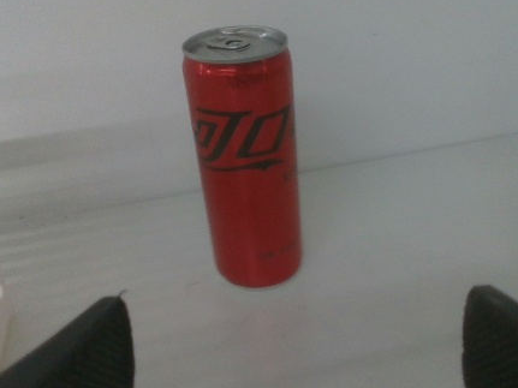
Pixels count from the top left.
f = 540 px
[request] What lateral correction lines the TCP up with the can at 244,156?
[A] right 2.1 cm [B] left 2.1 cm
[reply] [B]
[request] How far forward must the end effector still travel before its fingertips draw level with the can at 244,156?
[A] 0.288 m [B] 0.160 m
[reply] [B]
